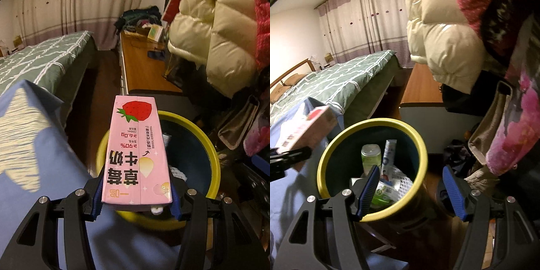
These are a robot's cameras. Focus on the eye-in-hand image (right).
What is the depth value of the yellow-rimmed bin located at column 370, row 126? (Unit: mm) 309 millimetres
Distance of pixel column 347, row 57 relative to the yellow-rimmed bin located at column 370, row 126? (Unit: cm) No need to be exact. 322 centimetres
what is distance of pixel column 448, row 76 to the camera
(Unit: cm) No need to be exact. 21 centimetres
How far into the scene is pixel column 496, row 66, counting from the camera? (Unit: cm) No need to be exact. 14 centimetres
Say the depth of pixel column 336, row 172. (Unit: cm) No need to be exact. 27 centimetres
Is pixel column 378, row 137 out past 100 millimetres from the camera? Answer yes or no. yes
